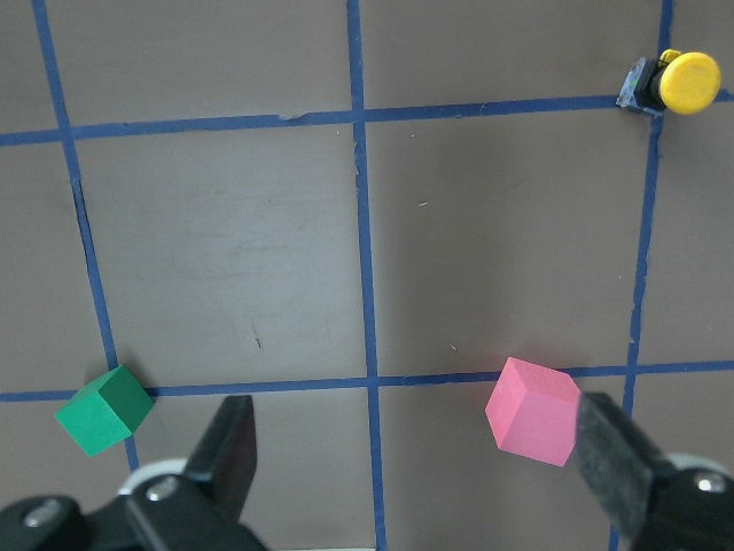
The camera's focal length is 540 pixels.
### Need depth of the spot at (406, 525) from the camera. [metres] A rough figure will do. Format: JSON
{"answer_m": 0.55}

### need distance the spot at (633, 263) to the spot at (71, 419)
[metres] A rough figure will do. Format: JSON
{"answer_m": 0.50}

### Estimate depth: the spot at (633, 263). [metres] A rough figure will do. Format: JSON
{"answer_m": 0.47}

### Taking depth into account, what's the distance between the spot at (354, 351) and the spot at (80, 412)? [metres] A rough figure will do. Format: JSON
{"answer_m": 0.24}

### How far would I have to move to get from the spot at (396, 319) to the spot at (201, 350) in a straight line? [metres] A rough figure will do. Format: JSON
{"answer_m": 0.18}

### depth of the spot at (201, 350)
[metres] A rough figure will do. Format: JSON
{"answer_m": 0.49}

